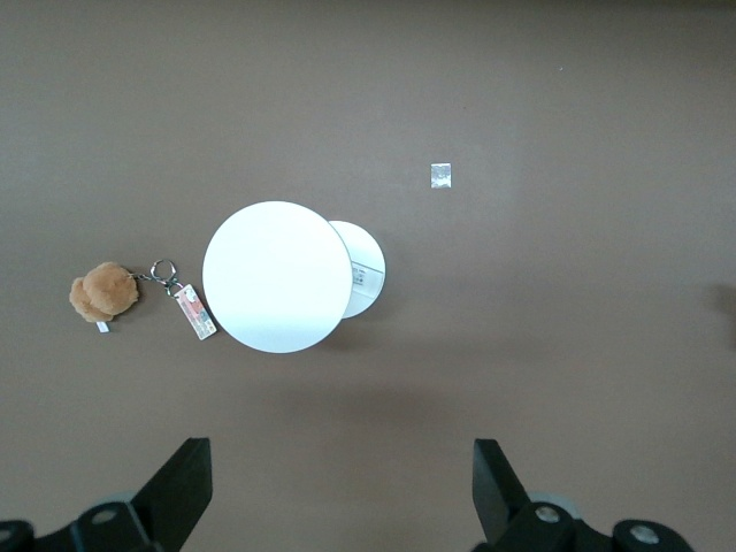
How far is the surface at (x=93, y=497) from where the picture was taken? (Unit: m) Round it. Digits only.
0.60
Depth to the surface at (x=236, y=146), please. (Unit: m) Round it. Digits only.
0.55
how far away is the surface at (x=583, y=61) from the surface at (x=431, y=366)
(Unit: m) Round it. Digits only.
0.42
